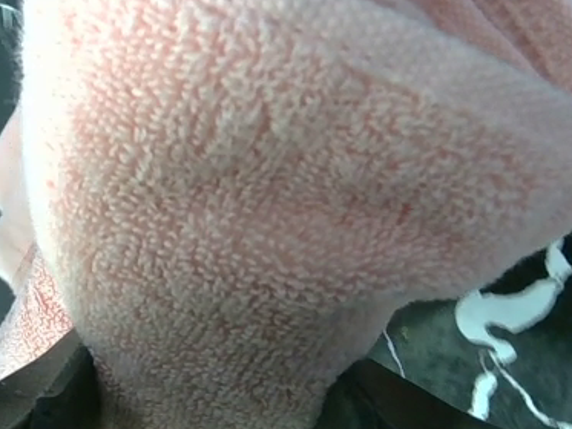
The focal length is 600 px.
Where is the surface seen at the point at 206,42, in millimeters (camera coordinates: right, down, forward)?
(-10, -20, 72)

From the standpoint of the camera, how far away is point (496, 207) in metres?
0.08

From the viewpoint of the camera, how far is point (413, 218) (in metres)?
0.08

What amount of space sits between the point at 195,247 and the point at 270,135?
0.067 feet

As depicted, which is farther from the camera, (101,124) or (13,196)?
(13,196)

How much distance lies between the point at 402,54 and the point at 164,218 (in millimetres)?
38

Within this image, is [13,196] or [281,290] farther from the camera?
[13,196]

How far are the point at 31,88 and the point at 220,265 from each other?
1.51 inches

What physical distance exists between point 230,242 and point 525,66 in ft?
0.16

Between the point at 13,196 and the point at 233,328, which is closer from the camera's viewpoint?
the point at 233,328

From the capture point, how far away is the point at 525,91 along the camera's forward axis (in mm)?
78

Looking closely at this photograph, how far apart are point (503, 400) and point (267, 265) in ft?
0.34

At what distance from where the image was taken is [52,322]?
132 millimetres

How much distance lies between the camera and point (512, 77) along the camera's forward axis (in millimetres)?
77

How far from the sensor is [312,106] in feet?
0.24

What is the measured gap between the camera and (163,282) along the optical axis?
0.09 metres

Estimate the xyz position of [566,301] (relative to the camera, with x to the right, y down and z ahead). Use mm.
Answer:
(64, 20, 144)

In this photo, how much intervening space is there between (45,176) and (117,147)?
0.055 feet

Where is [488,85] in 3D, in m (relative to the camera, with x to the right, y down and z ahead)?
(0.024, -0.015, 0.076)

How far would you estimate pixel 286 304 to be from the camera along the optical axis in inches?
3.52

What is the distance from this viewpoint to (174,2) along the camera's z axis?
7.1cm
